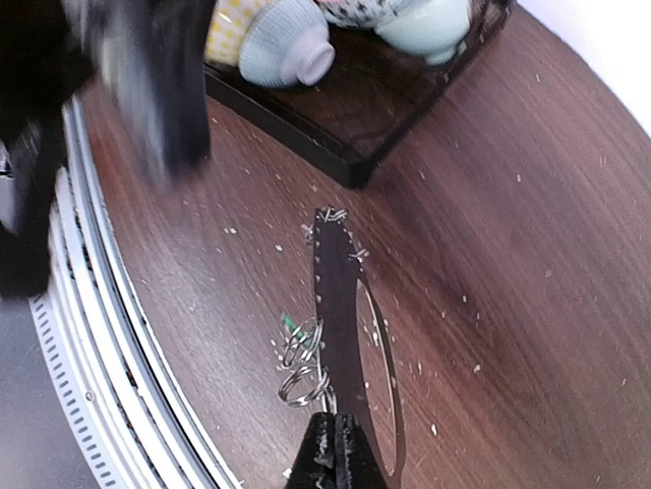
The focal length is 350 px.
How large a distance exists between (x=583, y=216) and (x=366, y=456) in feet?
1.273

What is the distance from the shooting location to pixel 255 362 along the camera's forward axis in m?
0.296

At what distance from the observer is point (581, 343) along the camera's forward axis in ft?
0.928

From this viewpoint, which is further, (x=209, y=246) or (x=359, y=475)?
(x=209, y=246)

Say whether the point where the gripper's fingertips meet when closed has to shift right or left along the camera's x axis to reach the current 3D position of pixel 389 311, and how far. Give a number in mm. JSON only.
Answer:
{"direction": "right", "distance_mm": 52}

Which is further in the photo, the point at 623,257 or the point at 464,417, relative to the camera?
the point at 623,257

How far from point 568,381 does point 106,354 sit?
47.9 cm

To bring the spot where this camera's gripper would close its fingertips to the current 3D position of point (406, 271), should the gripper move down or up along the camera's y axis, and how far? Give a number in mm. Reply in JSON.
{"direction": "up", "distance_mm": 27}

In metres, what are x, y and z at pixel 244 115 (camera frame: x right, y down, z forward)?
(-0.090, -0.133, 0.343)

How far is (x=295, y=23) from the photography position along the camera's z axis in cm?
28.3

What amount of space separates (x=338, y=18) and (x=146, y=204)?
1.007 ft

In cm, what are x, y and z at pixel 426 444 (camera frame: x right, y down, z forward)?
(8.7, 18.3, 26.7)

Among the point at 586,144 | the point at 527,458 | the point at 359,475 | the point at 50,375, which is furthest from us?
the point at 586,144

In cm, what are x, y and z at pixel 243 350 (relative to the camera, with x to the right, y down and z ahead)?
(-7.8, 10.0, 29.9)

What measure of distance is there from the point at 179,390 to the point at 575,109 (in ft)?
1.911

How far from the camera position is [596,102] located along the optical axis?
370mm

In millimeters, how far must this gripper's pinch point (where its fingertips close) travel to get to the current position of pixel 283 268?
234

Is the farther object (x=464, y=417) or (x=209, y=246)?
(x=209, y=246)

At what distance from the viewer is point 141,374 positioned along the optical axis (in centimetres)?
29.3

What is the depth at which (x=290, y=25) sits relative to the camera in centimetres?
28.2

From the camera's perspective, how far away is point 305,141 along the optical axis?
289 mm

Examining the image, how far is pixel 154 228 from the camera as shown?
33.8cm

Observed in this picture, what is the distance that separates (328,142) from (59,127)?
0.272 meters

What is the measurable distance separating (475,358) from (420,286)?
0.086 metres

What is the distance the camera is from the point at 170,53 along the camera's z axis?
6.7 cm

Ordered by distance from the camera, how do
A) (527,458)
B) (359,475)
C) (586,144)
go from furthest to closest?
(586,144) → (527,458) → (359,475)

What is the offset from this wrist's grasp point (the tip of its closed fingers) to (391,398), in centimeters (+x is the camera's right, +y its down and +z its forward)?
(5.3, 8.4, 18.9)
